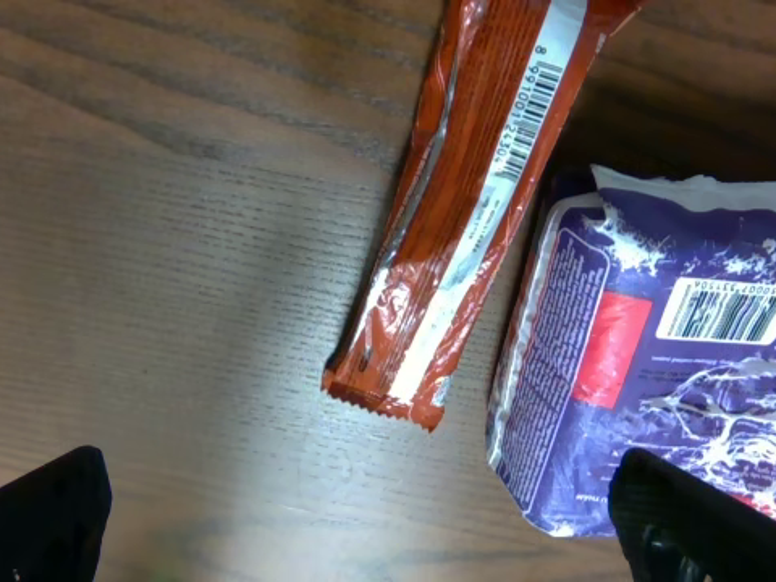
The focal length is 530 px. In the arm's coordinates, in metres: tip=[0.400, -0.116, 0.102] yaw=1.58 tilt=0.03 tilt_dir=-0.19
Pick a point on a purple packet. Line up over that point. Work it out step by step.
Purple packet: at (686, 354)
Where the gripper would land: (358, 238)
Offset right in the picture ≈ 0.092 m
Offset up in the picture ≈ -0.009 m
Picture right, in the arm's axes = (cos(yaw), sin(yaw)) = (cos(1.58), sin(1.58)) = (-0.009, 1.000)
Picture up, in the arm's axes = (-sin(yaw), cos(yaw)) = (-1.000, -0.009)
Move = offset right · picture right + offset up · picture up = 0.092 · (-0.009, 1.000) + (-0.009) · (-1.000, -0.009) = (0.008, 0.092) m
Goal = tip + move = (0.400, -0.116) + (0.008, 0.092) = (0.408, -0.024) m
Distance to move = √(0.008² + 0.092²) = 0.092 m
Lined up before the move (within 0.02 m)? 0.092 ≥ 0.02, so no
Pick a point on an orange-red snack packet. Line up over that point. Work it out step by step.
Orange-red snack packet: at (518, 47)
Where the gripper would land: (358, 238)
Offset right in the picture ≈ 0.041 m
Offset up in the picture ≈ 0.067 m
Picture right, in the arm's axes = (cos(yaw), sin(yaw)) = (cos(1.58), sin(1.58)) = (-0.009, 1.000)
Picture up, in the arm's axes = (-sin(yaw), cos(yaw)) = (-1.000, -0.009)
Move = offset right · picture right + offset up · picture up = 0.041 · (-0.009, 1.000) + 0.067 · (-1.000, -0.009) = (-0.067, 0.040) m
Goal = tip + move = (0.400, -0.116) + (-0.067, 0.040) = (0.333, -0.076) m
Distance to move = √((-0.067)² + 0.040²) = 0.078 m
Lined up before the move (within 0.02 m)? 0.078 ≥ 0.02, so no
